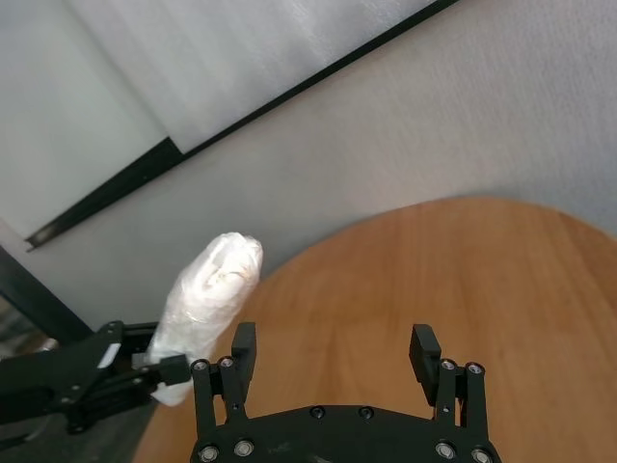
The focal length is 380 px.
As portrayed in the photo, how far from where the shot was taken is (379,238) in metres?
0.59

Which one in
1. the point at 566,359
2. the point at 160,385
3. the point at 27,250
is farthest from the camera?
the point at 27,250

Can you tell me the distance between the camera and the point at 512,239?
0.42 m

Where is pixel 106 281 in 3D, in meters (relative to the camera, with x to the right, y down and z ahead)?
(-0.818, 0.192, 1.531)

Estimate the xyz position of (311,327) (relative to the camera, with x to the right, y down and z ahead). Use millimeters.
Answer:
(4, 122, 498)

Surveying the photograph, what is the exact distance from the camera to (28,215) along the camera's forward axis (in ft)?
4.88

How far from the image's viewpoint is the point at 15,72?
909 millimetres

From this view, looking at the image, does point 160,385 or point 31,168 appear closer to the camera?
point 160,385

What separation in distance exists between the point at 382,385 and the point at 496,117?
35.0 centimetres

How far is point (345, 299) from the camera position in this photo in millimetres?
508

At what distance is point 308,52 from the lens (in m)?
0.51

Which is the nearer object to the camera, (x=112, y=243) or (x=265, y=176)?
(x=265, y=176)

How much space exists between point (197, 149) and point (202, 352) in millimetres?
546

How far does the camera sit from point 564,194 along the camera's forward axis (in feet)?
1.61

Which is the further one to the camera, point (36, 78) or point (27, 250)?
point (27, 250)

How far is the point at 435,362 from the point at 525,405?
187 mm

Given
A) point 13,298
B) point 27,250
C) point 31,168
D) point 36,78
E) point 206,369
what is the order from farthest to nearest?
point 13,298 → point 27,250 → point 31,168 → point 36,78 → point 206,369

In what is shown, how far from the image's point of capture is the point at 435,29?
441 mm

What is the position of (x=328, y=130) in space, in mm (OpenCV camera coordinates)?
(31, -162, 597)

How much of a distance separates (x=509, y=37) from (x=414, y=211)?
0.26 meters

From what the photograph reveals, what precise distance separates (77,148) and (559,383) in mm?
1118

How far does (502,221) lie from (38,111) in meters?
1.10

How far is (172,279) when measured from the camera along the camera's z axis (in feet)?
4.00
